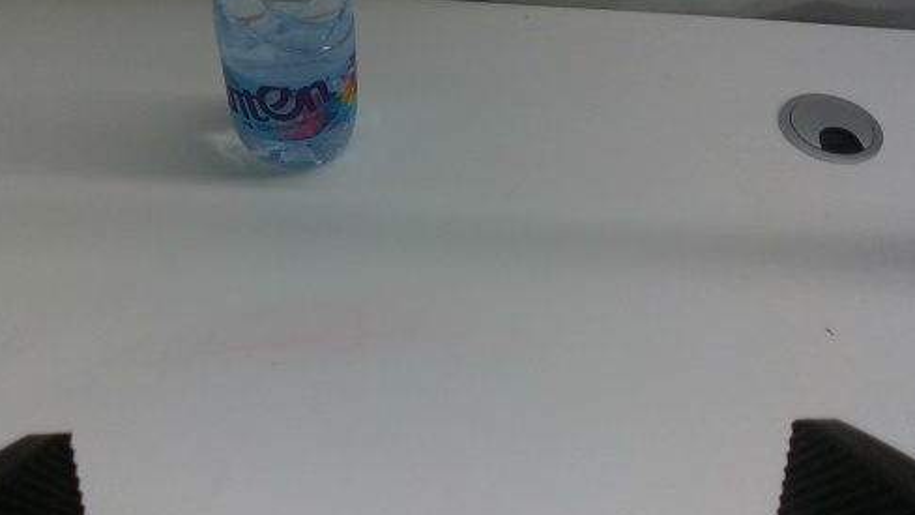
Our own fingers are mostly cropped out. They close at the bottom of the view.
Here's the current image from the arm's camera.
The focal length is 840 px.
lateral correction for the small round grey grommet at (827,126) - right
forward distance from the jaw tips along the gripper's pointing direction to the small round grey grommet at (827,126) - 37.4cm
